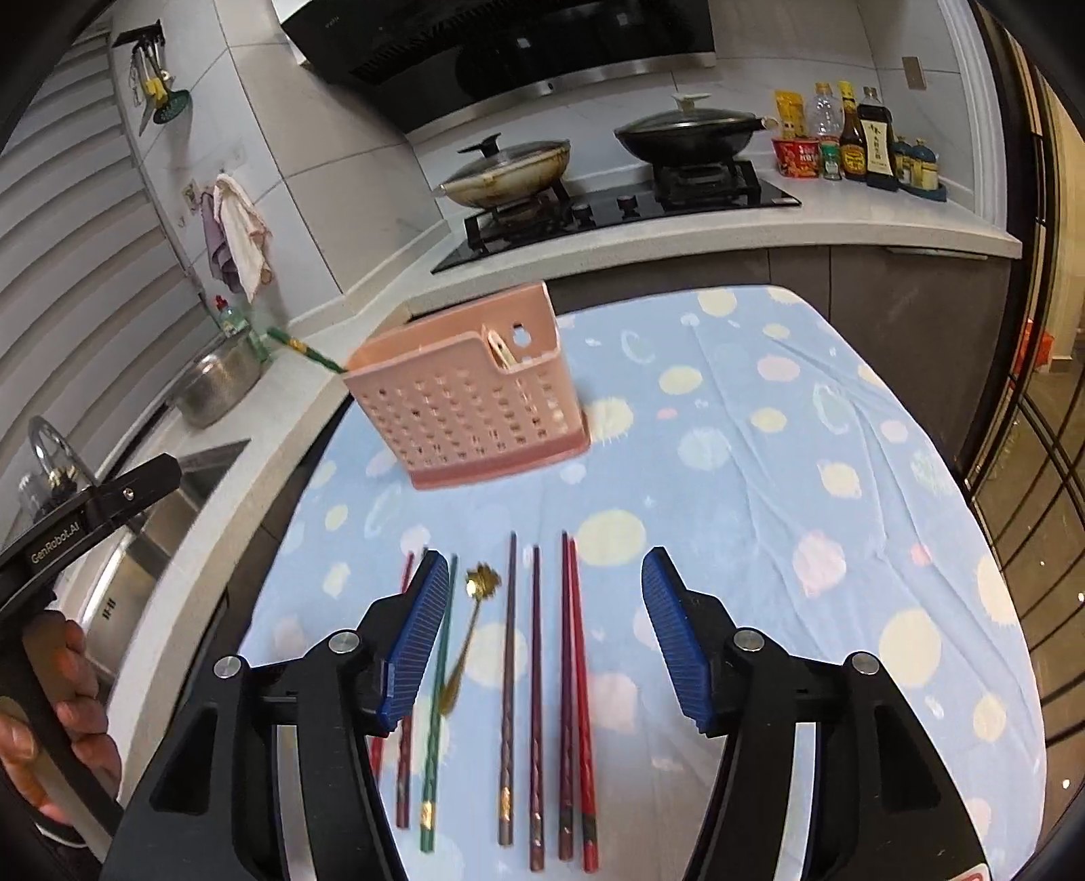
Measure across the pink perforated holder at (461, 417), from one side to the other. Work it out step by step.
Real size ≈ 15.8 cm
Opposite edges: (438, 314), (493, 477)
Size in pixels = √((493 − 438)² + (477 − 314)²) = 172 px
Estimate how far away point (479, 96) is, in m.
0.80
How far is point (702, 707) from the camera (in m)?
0.06
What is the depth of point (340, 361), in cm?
61.7
